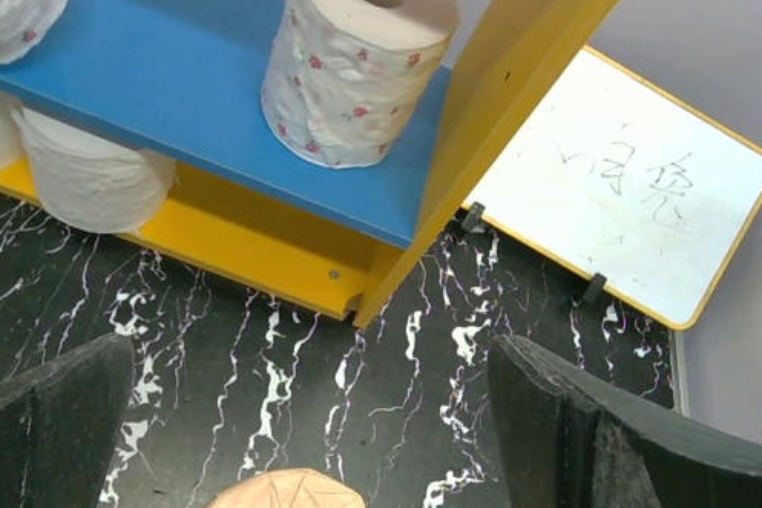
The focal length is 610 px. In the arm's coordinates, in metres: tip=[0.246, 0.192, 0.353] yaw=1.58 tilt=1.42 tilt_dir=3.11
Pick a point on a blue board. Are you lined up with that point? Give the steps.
Blue board: at (154, 57)
Spot straight below the gripper: (224, 506)
Offset right in the image ≈ -0.080 m
Offset up in the image ≈ 0.304 m
Image right, in the arm's axes = (cos(yaw), sin(yaw)) = (cos(1.58), sin(1.58)) = (-0.009, 1.000)
Image up, in the arm's axes = (-sin(yaw), cos(yaw)) = (-1.000, -0.009)
Move = offset right × image right + offset up × image up = -0.080 × (-0.009, 1.000) + 0.304 × (-1.000, -0.009) = (-0.303, -0.083) m
Target = tip + move = (0.246, 0.192) + (-0.303, -0.083) = (-0.057, 0.109) m
Distance to move = √((-0.303)² + (-0.083)²) = 0.314 m
Lined up (within 0.02 m)? 0.314 ≥ 0.02, so no
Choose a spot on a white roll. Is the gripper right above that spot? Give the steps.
White roll: at (373, 14)
Spot straight below the gripper: (224, 506)
Offset right in the image ≈ 0.051 m
Offset up in the image ≈ 0.250 m
Image right, in the arm's axes = (cos(yaw), sin(yaw)) = (cos(1.58), sin(1.58)) = (-0.009, 1.000)
Image up, in the arm's axes = (-sin(yaw), cos(yaw)) = (-1.000, -0.009)
Move = offset right × image right + offset up × image up = 0.051 × (-0.009, 1.000) + 0.250 × (-1.000, -0.009) = (-0.250, 0.049) m
Target = tip + move = (0.246, 0.192) + (-0.250, 0.049) = (-0.004, 0.241) m
Distance to move = √((-0.250)² + 0.049²) = 0.255 m
Lined up (within 0.02 m)? 0.255 ≥ 0.02, so no
